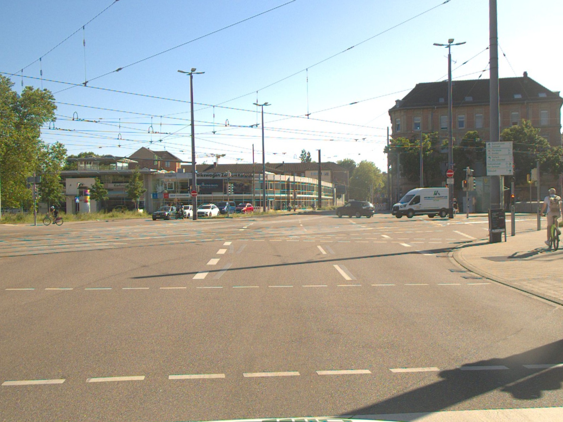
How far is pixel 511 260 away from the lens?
15.7 metres

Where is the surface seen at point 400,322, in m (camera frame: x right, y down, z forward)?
(1.62, 1.44, 7.74)

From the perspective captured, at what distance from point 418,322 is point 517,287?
14.9ft

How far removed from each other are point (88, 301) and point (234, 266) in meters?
5.86

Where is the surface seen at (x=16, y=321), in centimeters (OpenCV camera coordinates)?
(-357, 141, 762)

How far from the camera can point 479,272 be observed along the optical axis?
45.1 ft

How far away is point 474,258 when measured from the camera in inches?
656

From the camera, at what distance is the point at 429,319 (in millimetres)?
7935

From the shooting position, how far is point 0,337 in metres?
6.64

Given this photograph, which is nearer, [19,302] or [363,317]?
[363,317]

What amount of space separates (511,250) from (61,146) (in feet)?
238

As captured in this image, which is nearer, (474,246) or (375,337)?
(375,337)

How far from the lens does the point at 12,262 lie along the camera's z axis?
15.2m

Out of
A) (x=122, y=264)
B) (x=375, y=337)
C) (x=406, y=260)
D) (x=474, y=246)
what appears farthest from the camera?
(x=474, y=246)

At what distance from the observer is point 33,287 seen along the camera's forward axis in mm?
10792

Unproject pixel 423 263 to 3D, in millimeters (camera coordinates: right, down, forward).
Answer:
(3854, 1363, 15447)

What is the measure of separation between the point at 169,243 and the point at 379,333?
52.1 ft

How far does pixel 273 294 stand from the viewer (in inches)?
393

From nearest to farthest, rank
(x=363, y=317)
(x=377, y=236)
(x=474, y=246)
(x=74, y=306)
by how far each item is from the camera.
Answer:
1. (x=363, y=317)
2. (x=74, y=306)
3. (x=474, y=246)
4. (x=377, y=236)

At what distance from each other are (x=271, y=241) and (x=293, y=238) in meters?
1.93

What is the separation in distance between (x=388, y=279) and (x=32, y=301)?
6991 mm

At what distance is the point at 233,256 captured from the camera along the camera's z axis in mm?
17063

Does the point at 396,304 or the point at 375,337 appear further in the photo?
the point at 396,304
